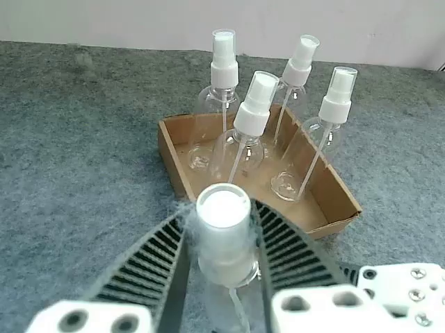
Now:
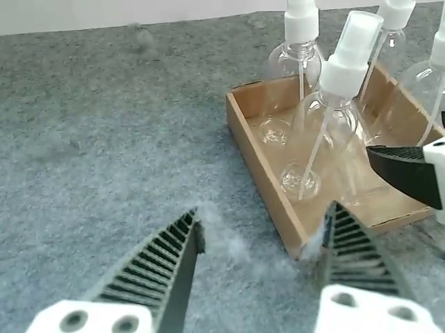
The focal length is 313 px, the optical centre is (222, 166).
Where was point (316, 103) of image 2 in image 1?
[231, 138]
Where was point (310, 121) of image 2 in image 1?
[226, 153]
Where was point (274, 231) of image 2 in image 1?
hidden
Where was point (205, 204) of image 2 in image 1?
[130, 221]
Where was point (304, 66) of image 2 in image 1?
[227, 107]
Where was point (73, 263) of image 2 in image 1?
out of view
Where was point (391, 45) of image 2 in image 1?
[295, 97]
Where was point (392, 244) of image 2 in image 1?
hidden
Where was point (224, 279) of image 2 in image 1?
hidden
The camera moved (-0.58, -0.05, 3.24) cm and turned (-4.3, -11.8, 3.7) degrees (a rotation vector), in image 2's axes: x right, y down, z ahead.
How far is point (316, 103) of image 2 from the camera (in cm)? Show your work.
In image 1: (231, 138)
Lens distortion: small
With the camera's turn undone = (231, 138) rotated by (4.3, 11.8, -3.7) degrees = (295, 110)
Parallax in x = 295 - 316 = -21 px
Pixels from centre = 295 - 222 = 73 px
Depth = (focal length × move right - pixels from centre × move ahead) / parallax = (313 × (-0.58) - 73 × 3.24) / (-21) = (-181.54 - 236.52) / (-21) = -418.06 / (-21) = 19.9 cm
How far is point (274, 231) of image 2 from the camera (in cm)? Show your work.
In image 1: hidden, so can't triangulate
Depth by eye ≈ 24.9 cm
